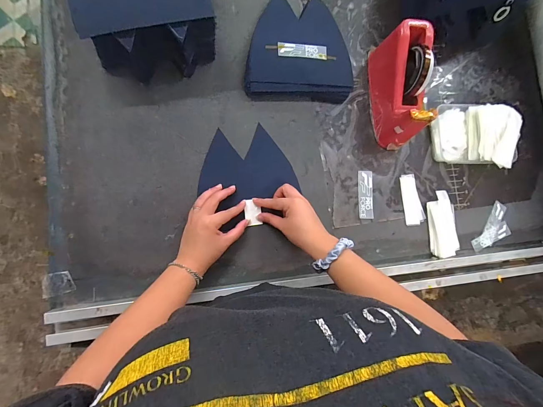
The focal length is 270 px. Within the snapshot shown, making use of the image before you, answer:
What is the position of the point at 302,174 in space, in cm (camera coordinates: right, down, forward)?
(6.0, -5.6, 52.7)

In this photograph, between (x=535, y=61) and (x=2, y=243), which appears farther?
(x=2, y=243)

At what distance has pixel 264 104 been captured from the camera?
52.6cm

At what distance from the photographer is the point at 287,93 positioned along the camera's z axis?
1.730ft

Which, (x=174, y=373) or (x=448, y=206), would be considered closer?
(x=174, y=373)

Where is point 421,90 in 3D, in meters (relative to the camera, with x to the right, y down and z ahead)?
(0.264, -0.200, 0.477)

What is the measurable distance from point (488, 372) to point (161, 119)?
0.552 m

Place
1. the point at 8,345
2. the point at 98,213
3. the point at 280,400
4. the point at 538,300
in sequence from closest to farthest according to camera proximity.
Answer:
the point at 280,400 → the point at 98,213 → the point at 8,345 → the point at 538,300

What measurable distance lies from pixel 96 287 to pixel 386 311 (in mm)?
462

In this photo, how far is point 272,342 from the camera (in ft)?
0.636

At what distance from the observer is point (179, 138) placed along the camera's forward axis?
1.659 ft

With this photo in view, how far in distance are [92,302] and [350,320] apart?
0.446 m

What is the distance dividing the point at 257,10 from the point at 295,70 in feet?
0.503

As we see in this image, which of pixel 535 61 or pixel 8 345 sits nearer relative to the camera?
pixel 535 61

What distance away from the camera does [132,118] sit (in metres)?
0.498

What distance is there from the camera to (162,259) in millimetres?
470

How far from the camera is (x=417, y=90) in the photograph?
477mm

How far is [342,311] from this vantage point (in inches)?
8.76

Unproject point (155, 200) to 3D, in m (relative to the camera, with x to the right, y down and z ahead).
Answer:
(-0.209, -0.006, 0.488)

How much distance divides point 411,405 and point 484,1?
2.231 ft

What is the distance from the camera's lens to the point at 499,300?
4.945 feet

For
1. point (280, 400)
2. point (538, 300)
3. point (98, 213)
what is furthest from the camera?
point (538, 300)

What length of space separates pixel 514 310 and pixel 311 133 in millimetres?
1781
